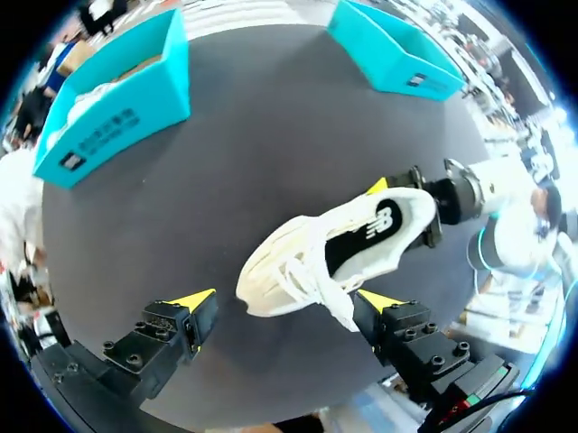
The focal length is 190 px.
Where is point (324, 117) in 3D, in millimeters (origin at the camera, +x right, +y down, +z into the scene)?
(69, -190, 310)

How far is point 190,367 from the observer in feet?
0.77

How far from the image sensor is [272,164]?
289 millimetres

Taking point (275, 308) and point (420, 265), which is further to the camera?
point (420, 265)

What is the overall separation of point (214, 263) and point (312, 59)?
47.6cm

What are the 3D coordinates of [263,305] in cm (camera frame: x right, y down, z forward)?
(-2.8, 9.8, 20.6)

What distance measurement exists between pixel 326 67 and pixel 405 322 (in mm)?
479

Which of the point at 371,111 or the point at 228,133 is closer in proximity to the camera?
the point at 228,133

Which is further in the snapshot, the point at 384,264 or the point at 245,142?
the point at 245,142

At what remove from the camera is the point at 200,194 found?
0.27 m

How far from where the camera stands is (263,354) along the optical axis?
0.26 meters

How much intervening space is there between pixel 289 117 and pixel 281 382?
481 mm

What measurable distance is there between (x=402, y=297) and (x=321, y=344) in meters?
0.18

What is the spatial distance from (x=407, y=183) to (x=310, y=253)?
19.6cm

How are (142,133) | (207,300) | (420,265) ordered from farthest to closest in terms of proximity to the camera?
1. (420,265)
2. (142,133)
3. (207,300)

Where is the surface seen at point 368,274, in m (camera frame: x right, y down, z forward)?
(0.100, 0.067, 0.215)

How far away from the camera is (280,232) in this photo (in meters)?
0.26

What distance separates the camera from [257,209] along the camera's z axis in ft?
0.92

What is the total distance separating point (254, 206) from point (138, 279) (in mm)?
239

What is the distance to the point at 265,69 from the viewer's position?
0.30m

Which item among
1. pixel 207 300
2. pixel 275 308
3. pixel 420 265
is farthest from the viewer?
pixel 420 265

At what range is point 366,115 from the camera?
327 mm

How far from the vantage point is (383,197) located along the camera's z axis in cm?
22.7
